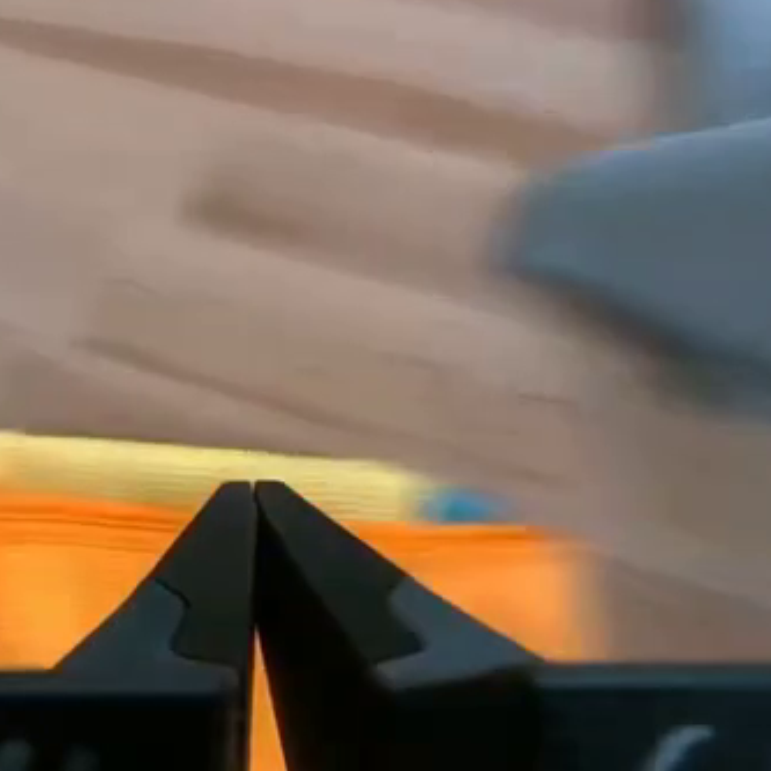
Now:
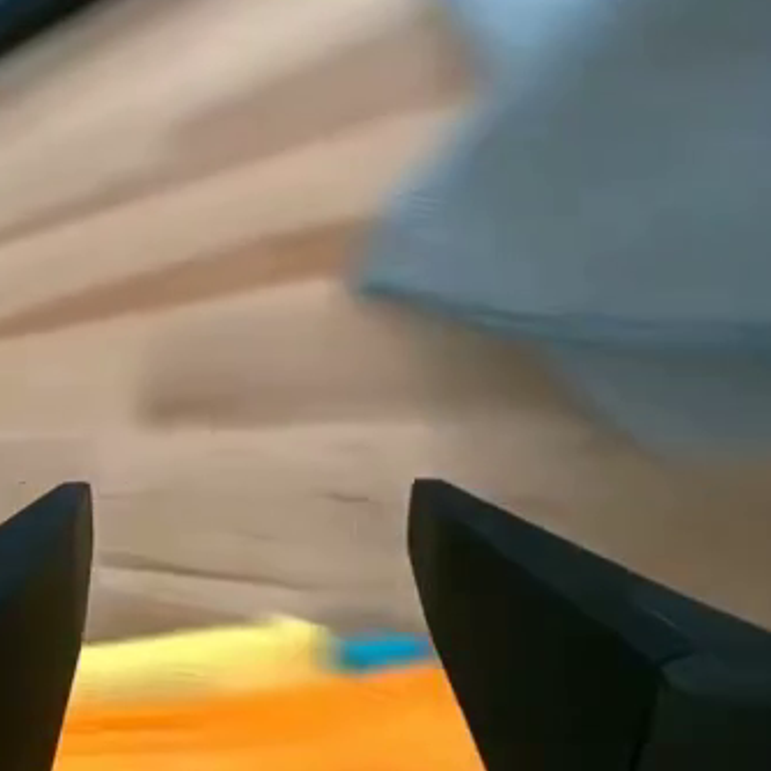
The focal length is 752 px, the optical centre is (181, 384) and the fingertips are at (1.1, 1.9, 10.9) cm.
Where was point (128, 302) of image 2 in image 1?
[198, 77]
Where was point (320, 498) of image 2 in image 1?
[396, 359]
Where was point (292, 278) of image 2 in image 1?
[416, 140]
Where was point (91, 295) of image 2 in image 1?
[144, 42]
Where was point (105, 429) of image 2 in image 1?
[132, 208]
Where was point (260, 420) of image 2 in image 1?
[352, 267]
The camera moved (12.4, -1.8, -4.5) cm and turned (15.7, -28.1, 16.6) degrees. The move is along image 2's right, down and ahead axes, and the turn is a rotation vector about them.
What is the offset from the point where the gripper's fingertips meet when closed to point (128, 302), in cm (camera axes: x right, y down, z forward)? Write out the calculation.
In image 1: (198, 77)
Lens distortion: small
Corrected for the turn = (198, 77) rotated by (-15.7, 28.1, -16.6) degrees = (516, 231)
Parallax in x = 516 − 128 = 388 px
Pixels from centre = 516 − 181 = 335 px
Depth = (focal length × move right − pixels from centre × move ahead) / parallax = (752 × 12.4 − 335 × (-4.5)) / 388 = (9324.8 − (-1507.5)) / 388 = 10832.3 / 388 = 27.9 cm
Right of the camera = (x − centre x) × depth / focal length = (128 − 181) × 27.9 / 752 = -2.0 cm
Down from the camera = (y − centre y) × depth / focal length = (302 − 384) × 27.9 / 752 = -3.0 cm
Offset = (right, down, depth) − fingertips = (-2.0, -3.0, 27.9) − (1.1, 1.9, 10.9) = (-3.1, -4.9, 17.0) cm
Would closing now pinch that exact spot? no
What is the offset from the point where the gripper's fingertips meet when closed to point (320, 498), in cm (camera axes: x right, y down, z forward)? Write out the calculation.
In image 1: (396, 359)
Lens distortion: small
Corrected for the turn = (396, 359) rotated by (-15.7, 28.1, -16.6) degrees = (926, 446)
Parallax in x = 926 − 320 = 606 px
Pixels from centre = 926 − 181 = 745 px
Depth = (focal length × move right − pixels from centre × move ahead) / parallax = (752 × 12.4 − 745 × (-4.5)) / 606 = (9324.8 − (-3352.5)) / 606 = 12677.3 / 606 = 20.9 cm
Right of the camera = (x − centre x) × depth / focal length = (320 − 181) × 20.9 / 752 = 3.9 cm
Down from the camera = (y − centre y) × depth / focal length = (498 − 384) × 20.9 / 752 = 3.2 cm
Offset = (right, down, depth) − fingertips = (3.9, 3.2, 20.9) − (1.1, 1.9, 10.9) = (2.8, 1.3, 10.0) cm
Would closing now pinch that exact spot? no
